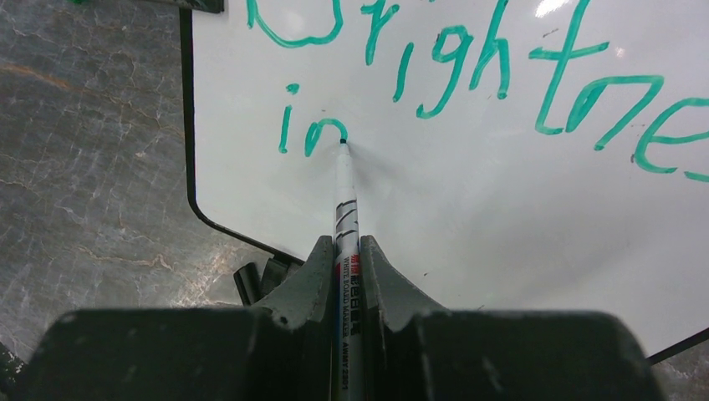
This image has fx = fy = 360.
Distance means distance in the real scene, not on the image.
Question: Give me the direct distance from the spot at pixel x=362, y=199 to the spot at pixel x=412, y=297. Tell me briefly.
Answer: Roughly 11.9cm in a straight line.

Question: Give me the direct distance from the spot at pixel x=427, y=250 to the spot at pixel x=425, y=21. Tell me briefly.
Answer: Roughly 12.1cm in a straight line.

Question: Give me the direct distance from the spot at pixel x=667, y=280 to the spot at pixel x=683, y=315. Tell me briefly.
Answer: Roughly 2.8cm in a straight line.

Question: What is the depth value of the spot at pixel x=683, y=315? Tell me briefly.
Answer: Close to 18.5cm.

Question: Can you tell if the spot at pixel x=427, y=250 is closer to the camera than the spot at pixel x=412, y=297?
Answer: No

